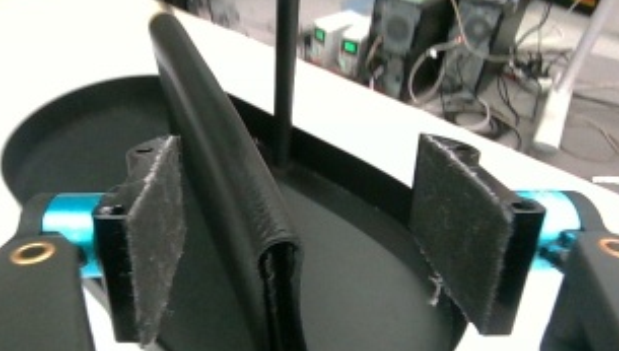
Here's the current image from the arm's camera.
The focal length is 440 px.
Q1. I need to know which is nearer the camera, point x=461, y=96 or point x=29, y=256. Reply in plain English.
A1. Point x=29, y=256, by the look of it.

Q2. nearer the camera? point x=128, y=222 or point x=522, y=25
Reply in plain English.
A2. Point x=128, y=222 is the nearer one.

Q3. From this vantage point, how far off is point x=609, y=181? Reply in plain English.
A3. 132.7 centimetres from the camera.

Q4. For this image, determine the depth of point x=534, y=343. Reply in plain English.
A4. That's 21.7 centimetres.

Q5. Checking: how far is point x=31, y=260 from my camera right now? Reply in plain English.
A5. I'd say 6.6 centimetres.

